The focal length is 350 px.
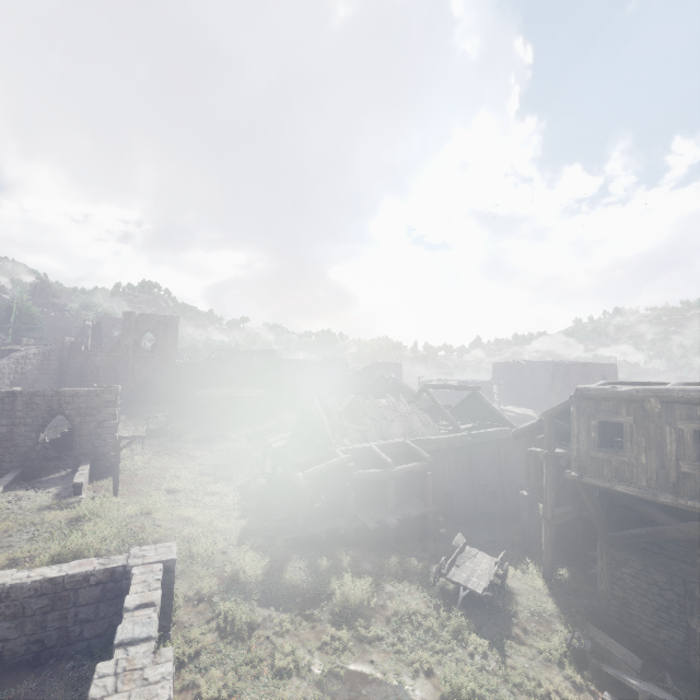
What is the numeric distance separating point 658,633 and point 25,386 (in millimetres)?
47582

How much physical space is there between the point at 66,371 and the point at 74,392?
20.8 m

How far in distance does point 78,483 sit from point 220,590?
11075 millimetres

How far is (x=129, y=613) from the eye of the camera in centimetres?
810

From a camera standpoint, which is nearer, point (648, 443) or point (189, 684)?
point (189, 684)

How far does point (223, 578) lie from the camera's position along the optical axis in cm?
1311

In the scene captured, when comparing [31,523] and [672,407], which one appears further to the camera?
[31,523]

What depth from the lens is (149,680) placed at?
631 cm

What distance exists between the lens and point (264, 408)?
40.8 metres

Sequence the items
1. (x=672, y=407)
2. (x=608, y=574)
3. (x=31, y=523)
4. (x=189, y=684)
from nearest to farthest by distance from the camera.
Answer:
(x=189, y=684)
(x=672, y=407)
(x=608, y=574)
(x=31, y=523)

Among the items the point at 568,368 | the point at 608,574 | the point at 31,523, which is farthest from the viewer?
the point at 568,368

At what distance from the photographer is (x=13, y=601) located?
29.8ft

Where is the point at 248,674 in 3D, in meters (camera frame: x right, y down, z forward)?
(-2.73, 8.77, 9.46)

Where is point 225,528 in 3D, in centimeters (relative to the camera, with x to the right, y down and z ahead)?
(-586, 845, 1653)

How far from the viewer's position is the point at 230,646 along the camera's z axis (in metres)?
10.3

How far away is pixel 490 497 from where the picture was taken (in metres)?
26.9

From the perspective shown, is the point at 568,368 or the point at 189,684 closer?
the point at 189,684

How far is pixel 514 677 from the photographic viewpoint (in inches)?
397

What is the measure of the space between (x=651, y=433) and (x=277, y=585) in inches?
534

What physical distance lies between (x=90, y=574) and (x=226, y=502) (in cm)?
1116

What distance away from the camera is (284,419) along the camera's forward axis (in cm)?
4225

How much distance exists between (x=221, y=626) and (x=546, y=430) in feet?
47.0

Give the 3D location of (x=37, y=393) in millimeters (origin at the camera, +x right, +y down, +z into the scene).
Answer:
(-18889, 2613, 21172)
